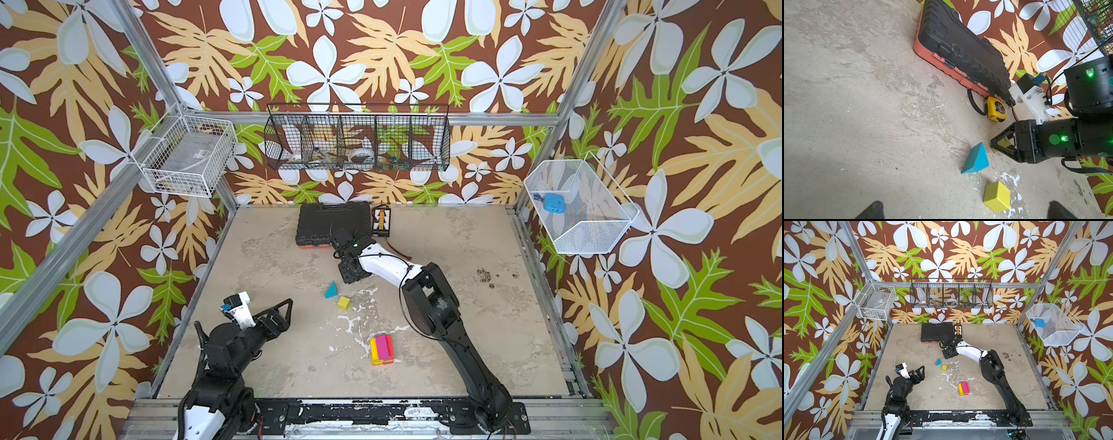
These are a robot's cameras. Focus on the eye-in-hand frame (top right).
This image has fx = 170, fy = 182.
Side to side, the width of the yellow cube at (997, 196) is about 43 millimetres.
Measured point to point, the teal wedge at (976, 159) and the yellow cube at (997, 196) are 60 millimetres apart.
